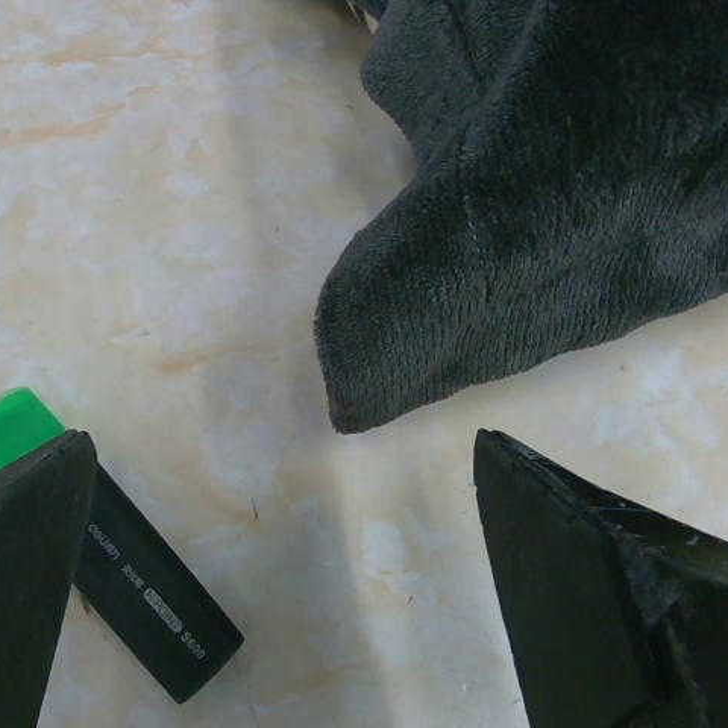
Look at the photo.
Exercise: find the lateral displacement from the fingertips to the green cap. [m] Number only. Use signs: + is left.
+0.082
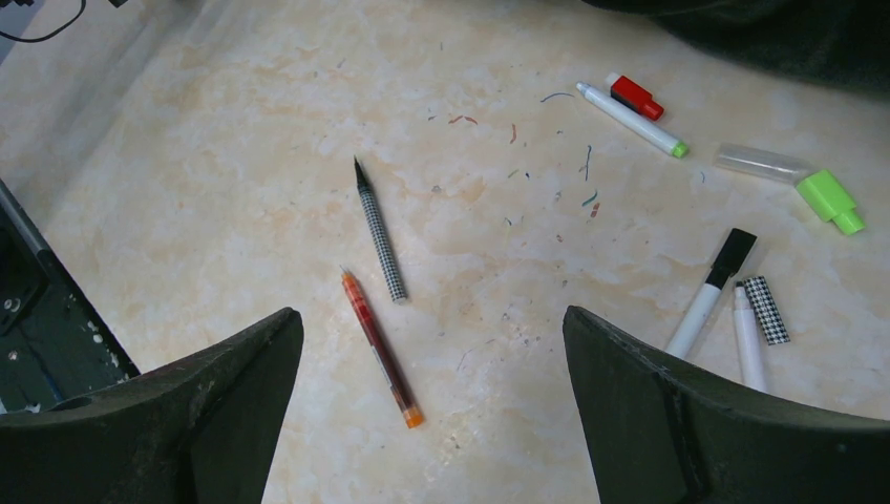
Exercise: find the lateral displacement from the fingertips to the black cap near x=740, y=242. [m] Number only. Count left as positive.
-0.161
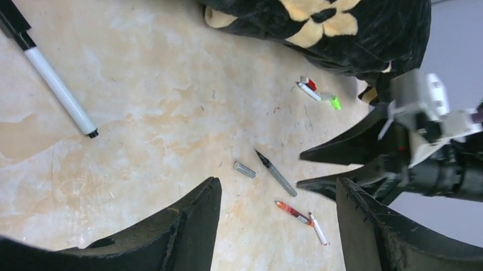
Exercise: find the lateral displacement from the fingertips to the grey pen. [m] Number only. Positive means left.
+0.018
